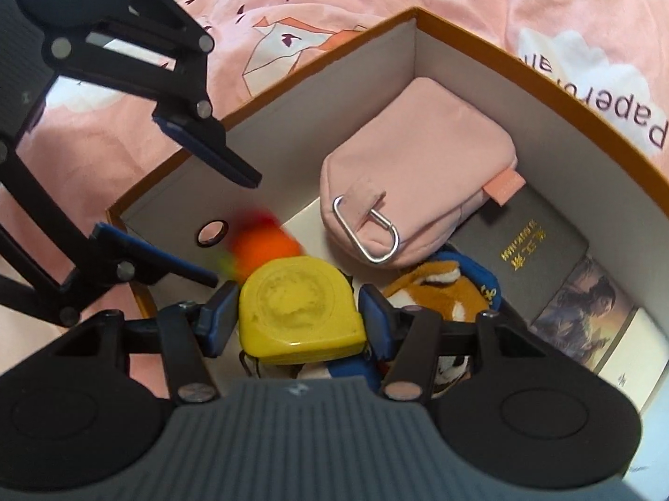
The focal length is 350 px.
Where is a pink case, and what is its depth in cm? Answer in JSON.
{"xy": [409, 176], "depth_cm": 18.8}
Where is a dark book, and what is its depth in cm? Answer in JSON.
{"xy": [527, 243], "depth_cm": 18.0}
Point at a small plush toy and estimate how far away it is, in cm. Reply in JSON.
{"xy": [436, 286], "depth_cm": 16.0}
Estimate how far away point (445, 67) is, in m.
0.196
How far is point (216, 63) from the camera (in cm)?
28.7
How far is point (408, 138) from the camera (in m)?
0.197
